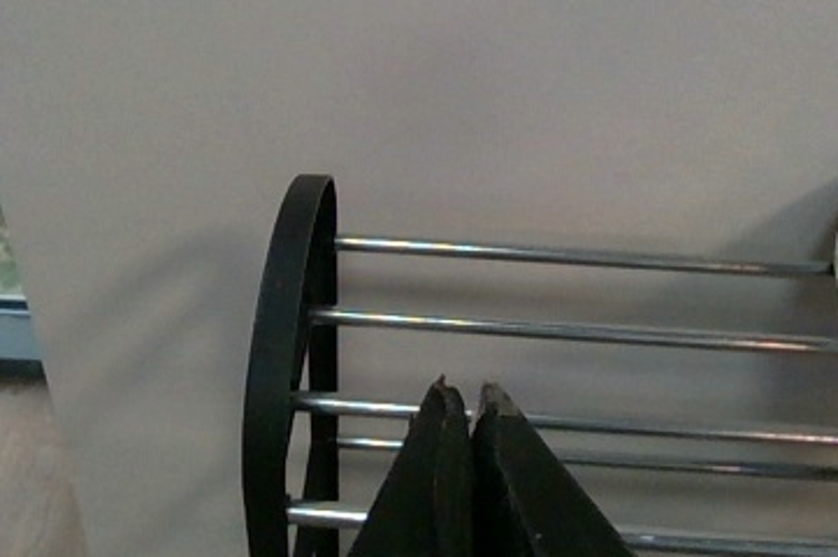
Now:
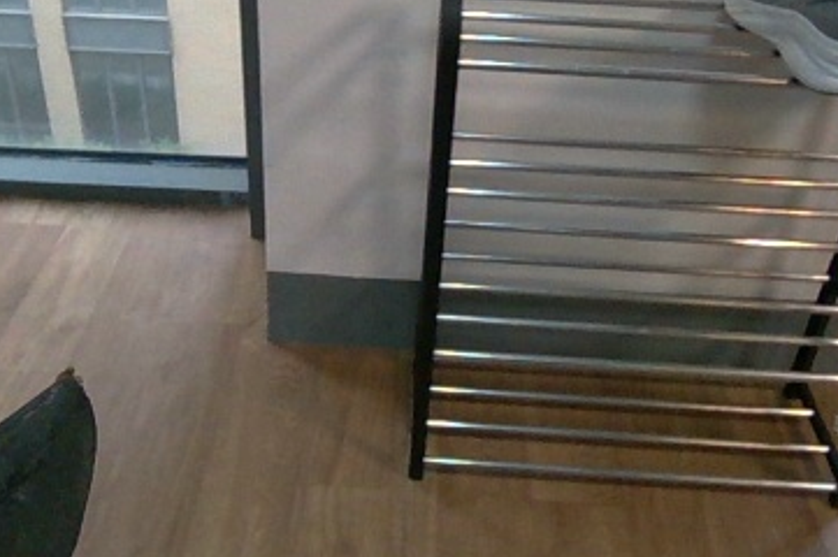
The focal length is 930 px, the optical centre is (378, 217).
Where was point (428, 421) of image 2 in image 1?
hidden
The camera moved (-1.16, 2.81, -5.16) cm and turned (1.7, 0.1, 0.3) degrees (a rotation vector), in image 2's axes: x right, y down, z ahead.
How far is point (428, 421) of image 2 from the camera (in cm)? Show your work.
In image 1: hidden, so can't triangulate
Depth: about 98.2 cm
